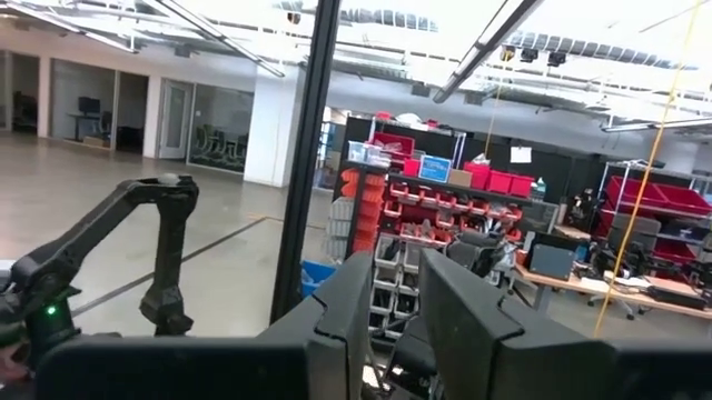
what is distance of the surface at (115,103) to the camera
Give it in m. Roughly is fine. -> ~5.5 m
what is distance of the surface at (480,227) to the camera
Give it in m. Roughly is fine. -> ~2.3 m
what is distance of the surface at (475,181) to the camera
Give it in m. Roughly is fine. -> ~2.3 m
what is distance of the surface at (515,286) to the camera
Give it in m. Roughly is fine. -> ~4.2 m
